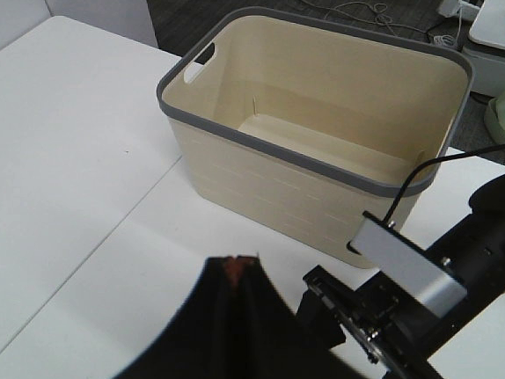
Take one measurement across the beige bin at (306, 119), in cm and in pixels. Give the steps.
True span ≈ 30.8 cm
Edge pixels: (255, 219), (343, 26)
Span in the image = √((343 − 255)² + (219 − 26)²) = 212 px
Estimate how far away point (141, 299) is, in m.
0.614
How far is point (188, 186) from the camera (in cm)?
73.1
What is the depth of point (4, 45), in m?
1.057
